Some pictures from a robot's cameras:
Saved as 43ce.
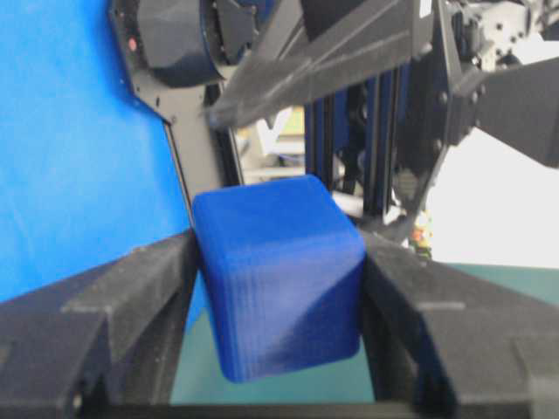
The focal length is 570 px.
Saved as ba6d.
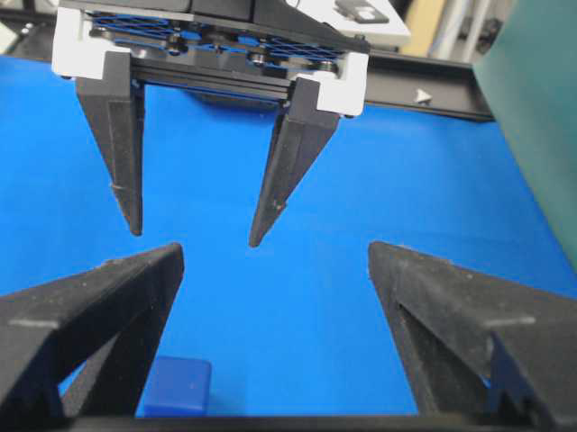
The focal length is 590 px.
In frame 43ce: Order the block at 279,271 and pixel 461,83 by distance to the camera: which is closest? block at 279,271
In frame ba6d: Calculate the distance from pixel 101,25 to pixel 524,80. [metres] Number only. 0.677
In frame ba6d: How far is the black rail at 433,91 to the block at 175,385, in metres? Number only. 0.641
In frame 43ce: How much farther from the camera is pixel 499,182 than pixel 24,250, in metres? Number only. 2.446
